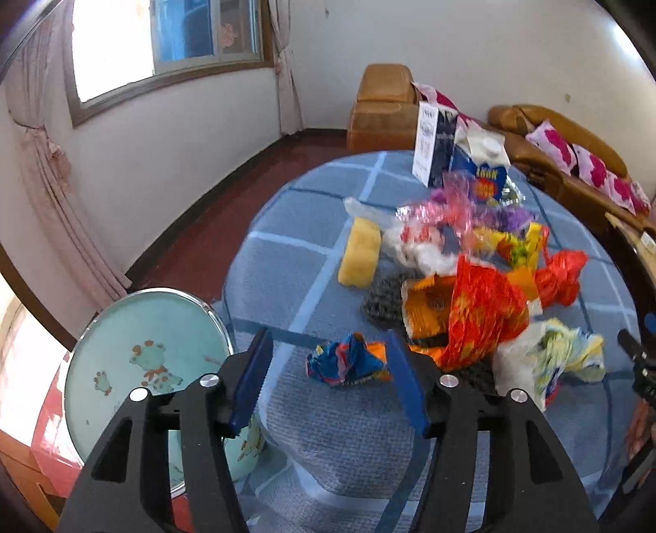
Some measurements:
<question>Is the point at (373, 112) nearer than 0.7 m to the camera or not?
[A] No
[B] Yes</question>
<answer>[A]</answer>
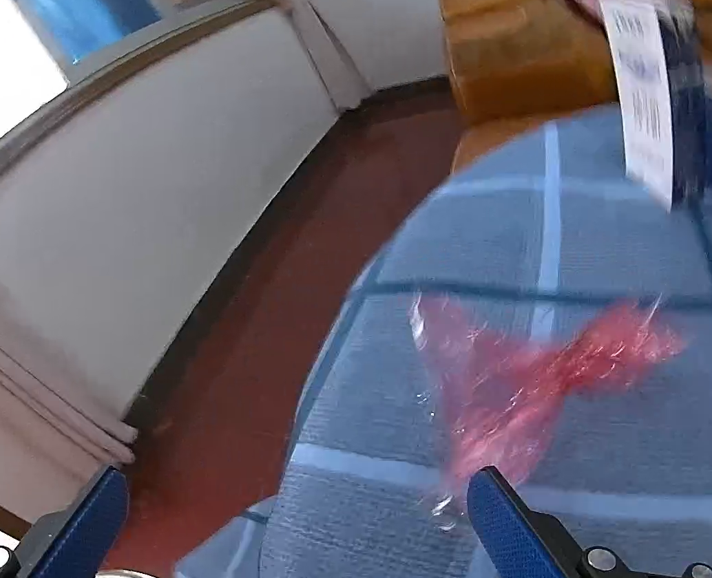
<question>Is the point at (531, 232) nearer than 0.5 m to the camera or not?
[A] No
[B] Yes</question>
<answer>[B]</answer>
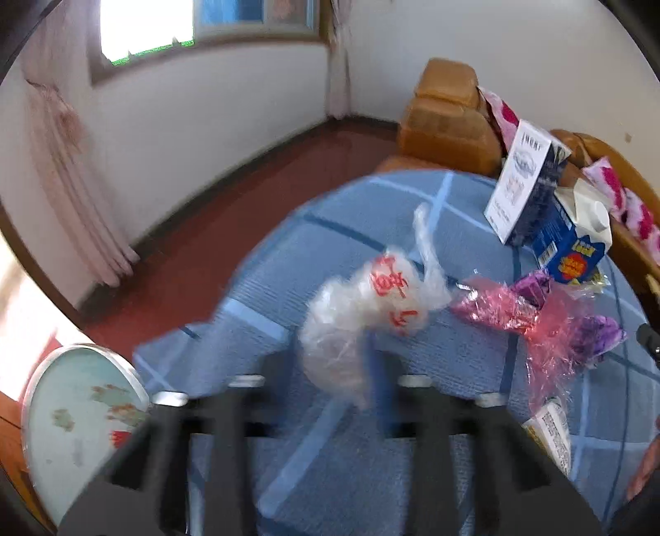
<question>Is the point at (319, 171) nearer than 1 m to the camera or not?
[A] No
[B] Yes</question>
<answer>[A]</answer>
